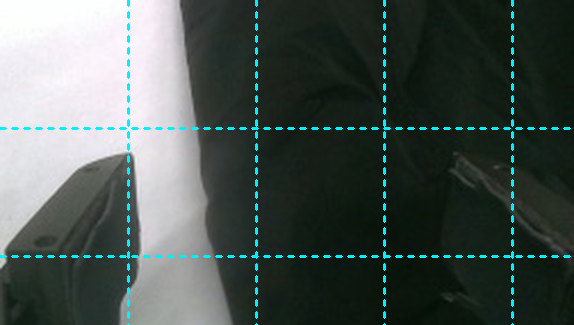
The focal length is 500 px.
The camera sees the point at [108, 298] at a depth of 0.075 metres.
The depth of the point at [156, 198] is 0.139 metres.
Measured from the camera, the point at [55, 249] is 0.062 metres away.
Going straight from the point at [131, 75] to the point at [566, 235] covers 0.130 metres.
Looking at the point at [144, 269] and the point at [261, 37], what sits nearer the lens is the point at [144, 269].
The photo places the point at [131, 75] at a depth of 0.158 metres.
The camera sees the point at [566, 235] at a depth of 0.072 metres.
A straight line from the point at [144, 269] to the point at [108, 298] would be 0.054 metres long.
